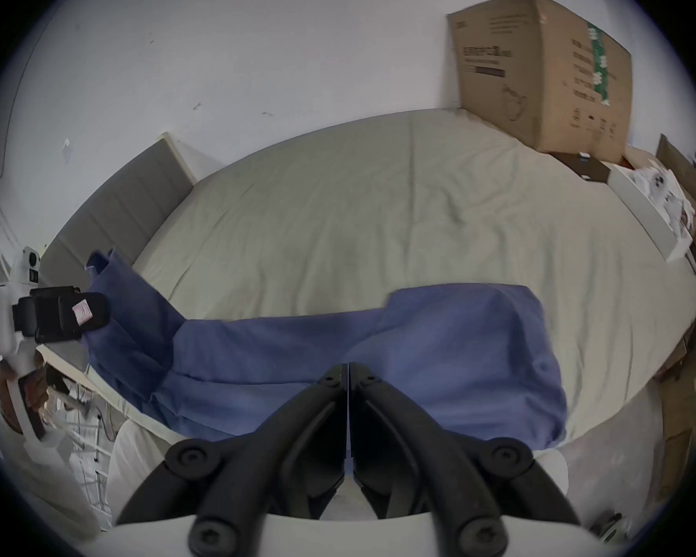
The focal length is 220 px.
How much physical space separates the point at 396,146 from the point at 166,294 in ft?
2.27

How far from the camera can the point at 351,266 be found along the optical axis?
1.001ft

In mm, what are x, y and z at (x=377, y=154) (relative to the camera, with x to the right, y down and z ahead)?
(80, -328, 526)

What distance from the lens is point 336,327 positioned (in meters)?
0.25

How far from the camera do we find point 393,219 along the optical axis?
1.131 ft

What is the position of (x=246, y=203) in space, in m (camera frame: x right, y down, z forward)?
(-0.275, -0.201, 0.541)

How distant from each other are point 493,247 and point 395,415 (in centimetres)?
28.5

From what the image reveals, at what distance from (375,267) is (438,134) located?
1.794 ft

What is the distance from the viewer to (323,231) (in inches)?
14.57

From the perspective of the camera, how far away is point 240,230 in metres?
0.46

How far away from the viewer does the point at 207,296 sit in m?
0.35

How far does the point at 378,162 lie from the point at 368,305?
39.3cm

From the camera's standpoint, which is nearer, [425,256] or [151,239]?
[425,256]

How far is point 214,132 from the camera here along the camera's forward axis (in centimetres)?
85.9

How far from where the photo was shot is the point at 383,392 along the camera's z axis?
0.08 m

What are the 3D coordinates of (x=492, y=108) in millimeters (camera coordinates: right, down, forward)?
(532, -618, 543)

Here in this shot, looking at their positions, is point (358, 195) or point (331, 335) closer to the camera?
point (331, 335)

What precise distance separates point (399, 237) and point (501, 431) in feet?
0.89

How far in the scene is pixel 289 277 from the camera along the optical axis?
32.3 cm

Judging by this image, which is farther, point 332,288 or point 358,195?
point 358,195

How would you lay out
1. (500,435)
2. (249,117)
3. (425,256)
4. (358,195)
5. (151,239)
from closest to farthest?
1. (500,435)
2. (425,256)
3. (358,195)
4. (151,239)
5. (249,117)

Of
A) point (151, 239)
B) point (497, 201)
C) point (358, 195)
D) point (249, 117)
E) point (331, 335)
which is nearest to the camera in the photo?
point (331, 335)

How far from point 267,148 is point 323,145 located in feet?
1.38
